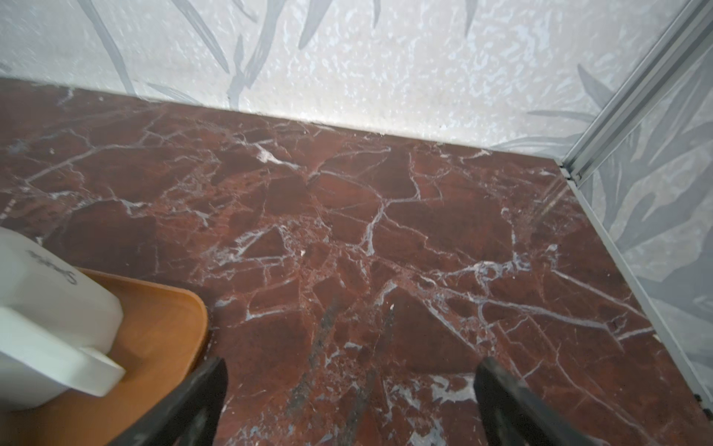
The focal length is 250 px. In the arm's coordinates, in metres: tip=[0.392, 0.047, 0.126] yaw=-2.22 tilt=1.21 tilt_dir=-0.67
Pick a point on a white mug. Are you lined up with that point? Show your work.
White mug: pixel (50, 309)
Spot straight below the gripper: (337, 417)
Gap right in the picture ≈ -0.181 m
Gap up in the picture ≈ 0.046 m
Picture right, in the arm's axes = (cos(yaw), sin(yaw)) = (cos(-2.22), sin(-2.22)) = (-0.605, -0.797)
Picture up, in the arm's axes = (-sin(yaw), cos(yaw)) = (0.797, -0.605)
Move = gap right × picture right + gap up × picture up = -0.181 × (-0.605, -0.797) + 0.046 × (0.797, -0.605) = (0.146, 0.116) m
New position = tip + move = (0.392, 0.047) + (0.146, 0.116) = (0.538, 0.163) m
Length of the move = √(0.146² + 0.116²) = 0.186 m
Lined up (within 0.02 m)? 0.186 ≥ 0.02, so no
